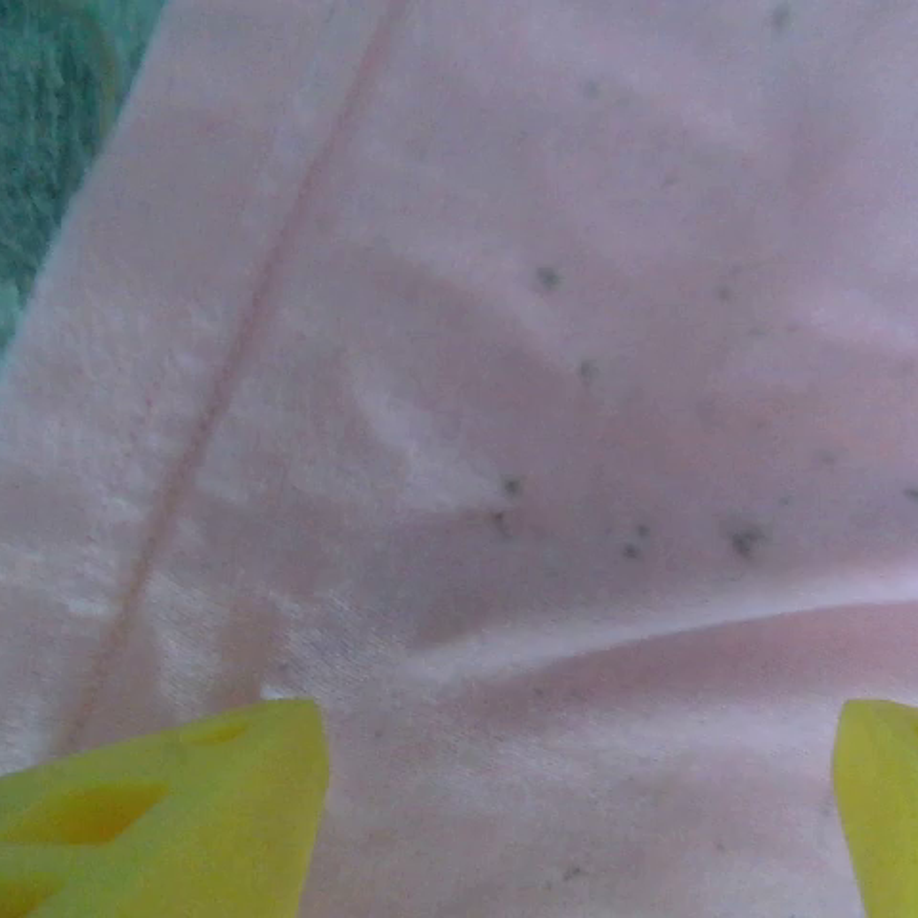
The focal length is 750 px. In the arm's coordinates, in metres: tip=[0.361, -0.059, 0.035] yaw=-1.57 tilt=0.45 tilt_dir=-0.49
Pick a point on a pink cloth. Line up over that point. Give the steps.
Pink cloth: at (578, 391)
Spot straight below the gripper: (551, 692)
Offset right in the picture ≈ 0.004 m
Offset up in the picture ≈ 0.044 m
Picture right, in the arm's axes = (cos(yaw), sin(yaw)) = (cos(-1.57), sin(-1.57)) = (0.001, -1.000)
Picture up, in the arm's axes = (-sin(yaw), cos(yaw)) = (1.000, 0.001)
Move = offset right · picture right + offset up · picture up = 0.004 · (0.001, -1.000) + 0.044 · (1.000, 0.001) = (0.044, -0.004) m
Goal = tip + move = (0.361, -0.059) + (0.044, -0.004) = (0.405, -0.063) m
Distance to move = √(0.044² + (-0.004)²) = 0.044 m
Lined up to begin with (within 0.02 m)? 0.044 ≥ 0.02, so no
